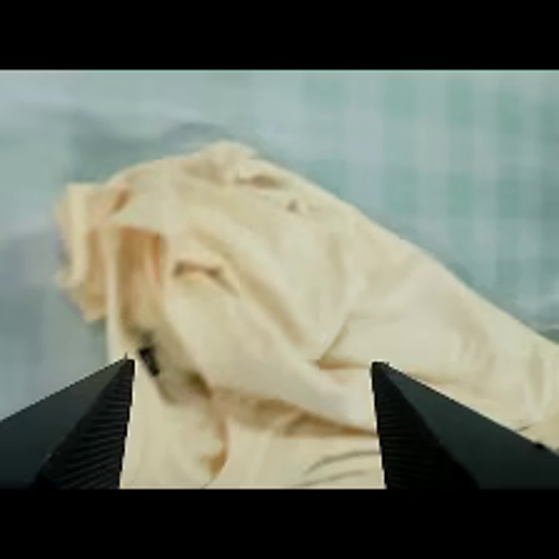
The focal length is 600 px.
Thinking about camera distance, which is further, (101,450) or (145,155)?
(145,155)

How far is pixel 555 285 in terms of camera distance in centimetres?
61.2

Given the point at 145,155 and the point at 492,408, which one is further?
the point at 492,408

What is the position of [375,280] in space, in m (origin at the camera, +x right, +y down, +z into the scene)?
(0.085, -0.006, 0.442)

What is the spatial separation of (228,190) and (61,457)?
0.935ft

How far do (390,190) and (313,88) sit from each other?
101mm

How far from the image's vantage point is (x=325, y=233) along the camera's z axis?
16.04 inches

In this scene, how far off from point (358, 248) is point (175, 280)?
151 mm

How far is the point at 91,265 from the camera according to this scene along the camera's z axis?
30.8 cm

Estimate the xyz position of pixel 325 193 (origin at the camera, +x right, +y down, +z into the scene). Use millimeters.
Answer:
(44, -65, 403)

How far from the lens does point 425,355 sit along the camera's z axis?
481 mm

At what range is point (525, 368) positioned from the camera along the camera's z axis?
0.574m

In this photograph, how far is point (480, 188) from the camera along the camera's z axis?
20.63 inches

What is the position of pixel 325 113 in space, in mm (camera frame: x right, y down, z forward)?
(45, -120, 410)

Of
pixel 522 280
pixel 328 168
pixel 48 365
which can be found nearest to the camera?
pixel 48 365

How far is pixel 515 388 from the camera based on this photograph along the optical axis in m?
0.565

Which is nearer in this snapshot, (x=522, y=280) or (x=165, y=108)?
(x=165, y=108)

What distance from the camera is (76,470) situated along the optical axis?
88 millimetres

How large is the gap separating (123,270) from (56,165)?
0.204 ft

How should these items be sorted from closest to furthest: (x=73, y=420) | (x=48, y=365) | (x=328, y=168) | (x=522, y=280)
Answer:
(x=73, y=420) < (x=48, y=365) < (x=328, y=168) < (x=522, y=280)

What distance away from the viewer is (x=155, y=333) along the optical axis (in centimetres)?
33.1

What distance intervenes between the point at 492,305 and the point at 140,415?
34.8cm

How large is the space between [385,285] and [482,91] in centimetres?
20.9
